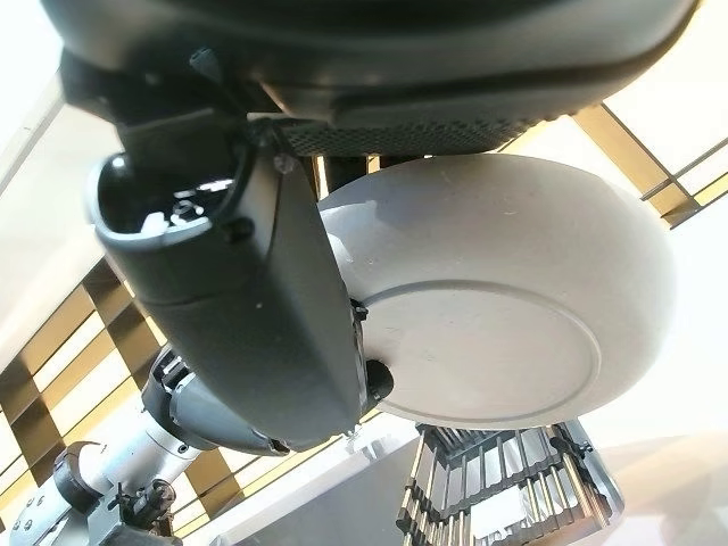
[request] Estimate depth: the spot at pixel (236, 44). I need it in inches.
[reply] About 1.9 inches.
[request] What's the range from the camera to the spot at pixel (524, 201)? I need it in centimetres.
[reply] The depth is 9.8 centimetres.
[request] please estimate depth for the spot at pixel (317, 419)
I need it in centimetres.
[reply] I'd say 9.0 centimetres.
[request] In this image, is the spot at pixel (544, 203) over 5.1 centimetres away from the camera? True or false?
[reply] true
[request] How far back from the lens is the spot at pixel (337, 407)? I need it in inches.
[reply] It's 3.5 inches away.
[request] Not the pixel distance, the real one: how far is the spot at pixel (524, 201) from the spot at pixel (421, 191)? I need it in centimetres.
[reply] 2.9 centimetres
